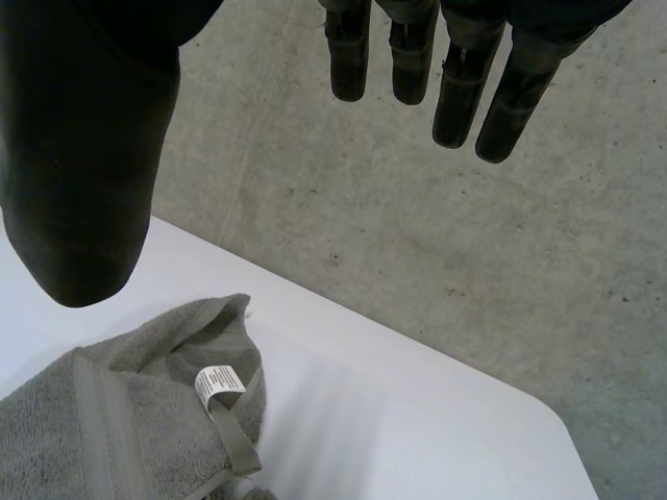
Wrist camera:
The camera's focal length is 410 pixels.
Along the viewing direction, how far away is point (233, 392)? Reply in plain English.
It's about 35.7 cm away.
In terms of depth, which comes first from the camera: point (662, 140) or point (609, 431)? Reply in plain English.
Point (662, 140) is closer to the camera.
Do you think point (511, 454) or point (633, 380) is closer to the camera? Reply in plain English.
Point (511, 454).
Between point (233, 392) and point (662, 140), what's the distance? Reply in plain English.
Just about 62.7 cm.
Estimate depth: point (558, 250). Reply in plain English.
Around 61.6 cm.
Range to point (346, 208)? Reply in plain English.
The depth is 68.4 cm.
